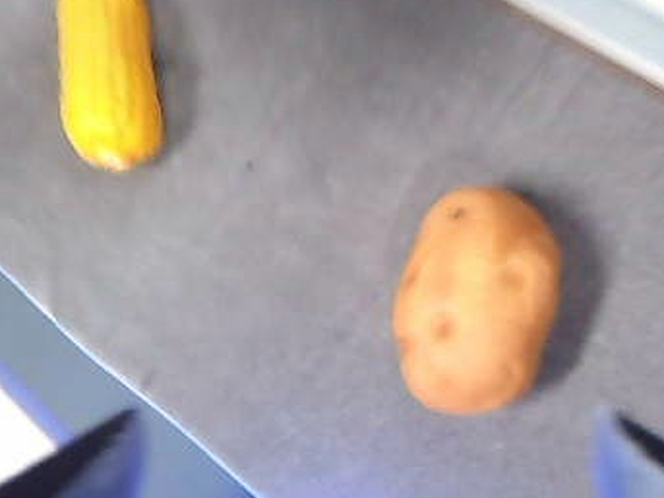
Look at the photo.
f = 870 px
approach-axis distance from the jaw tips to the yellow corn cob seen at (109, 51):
33 centimetres
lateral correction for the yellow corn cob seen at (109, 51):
Left
